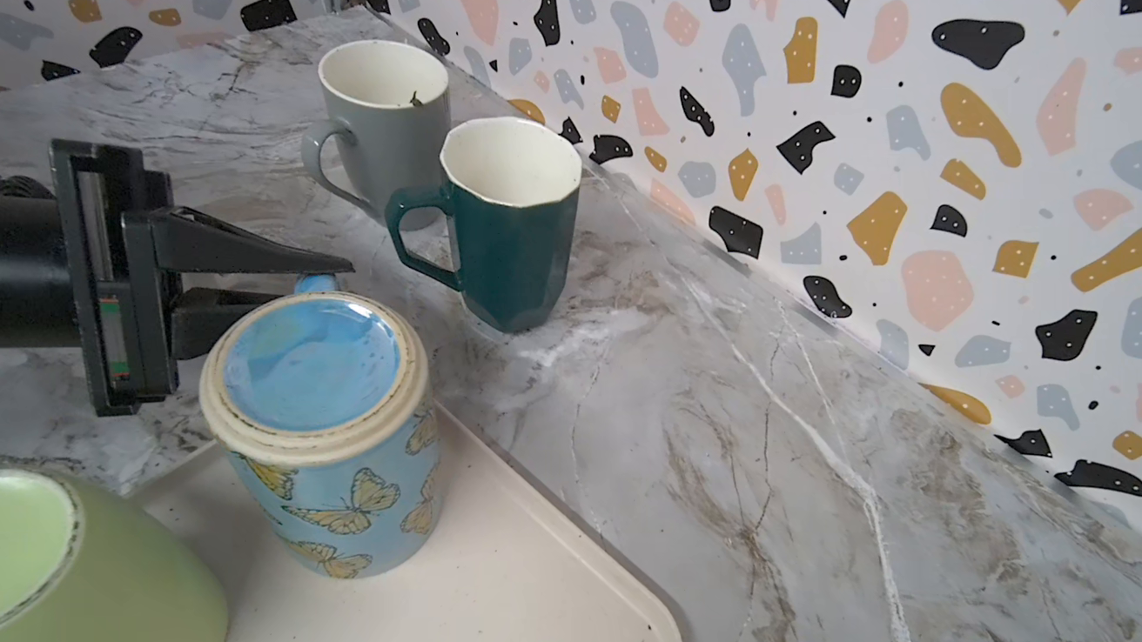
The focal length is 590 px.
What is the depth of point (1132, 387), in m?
0.412
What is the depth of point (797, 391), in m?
0.446
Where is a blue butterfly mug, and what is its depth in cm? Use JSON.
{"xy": [317, 373], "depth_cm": 23.8}
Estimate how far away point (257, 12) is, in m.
0.629
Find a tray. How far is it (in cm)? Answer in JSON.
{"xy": [508, 638], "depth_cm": 30.3}
